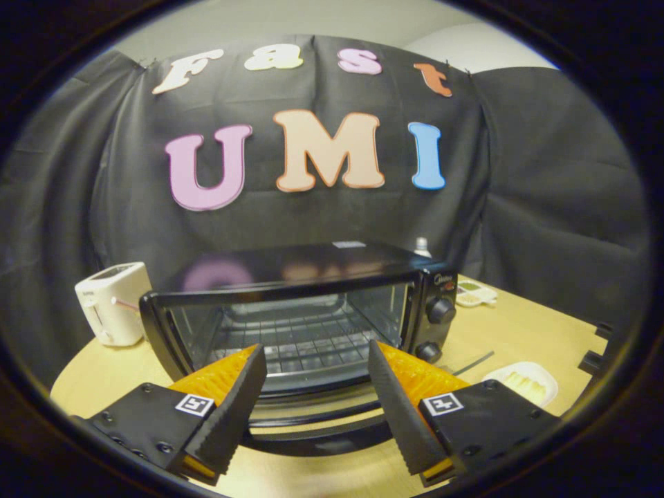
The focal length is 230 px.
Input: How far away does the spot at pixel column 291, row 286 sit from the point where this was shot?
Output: 17 cm
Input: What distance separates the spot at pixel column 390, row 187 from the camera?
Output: 74 cm
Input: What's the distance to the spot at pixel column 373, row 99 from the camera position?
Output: 65 cm
